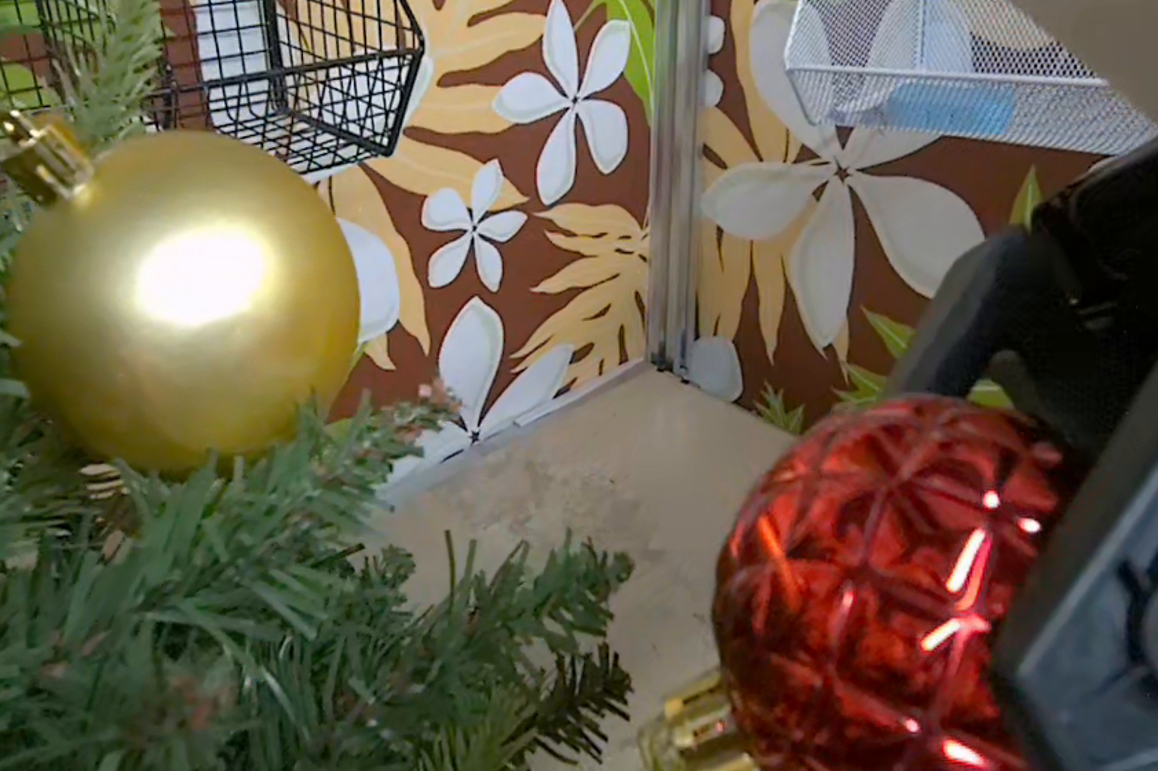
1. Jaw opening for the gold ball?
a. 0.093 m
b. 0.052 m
b
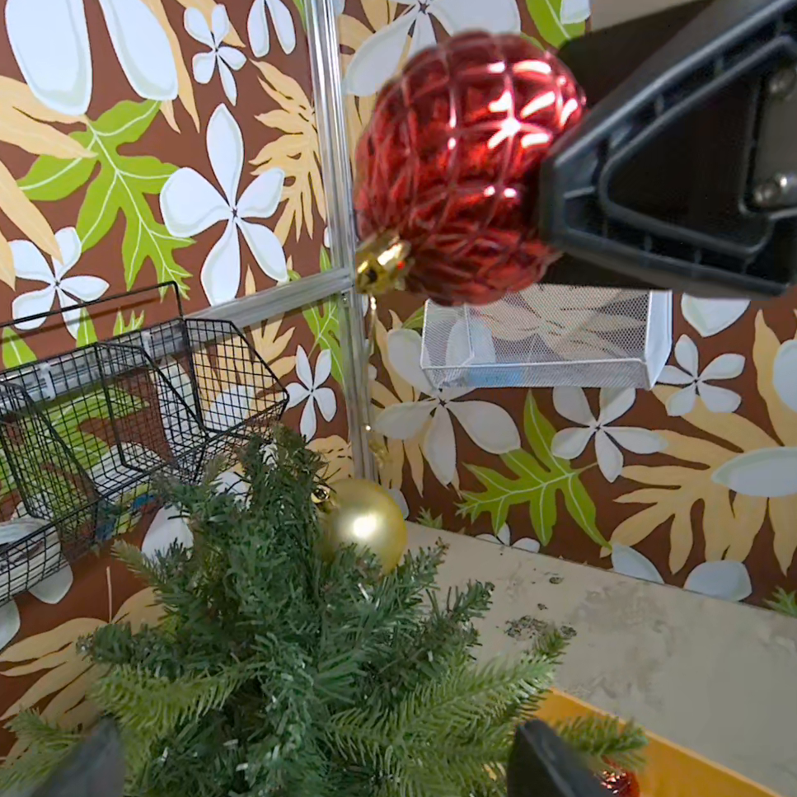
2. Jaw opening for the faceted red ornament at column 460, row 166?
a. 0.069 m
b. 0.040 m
b
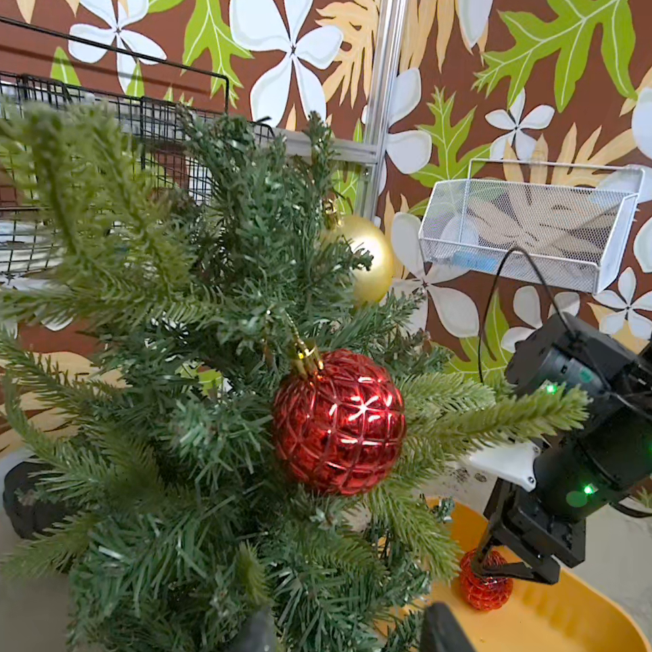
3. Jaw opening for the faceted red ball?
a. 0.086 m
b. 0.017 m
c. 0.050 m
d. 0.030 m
c
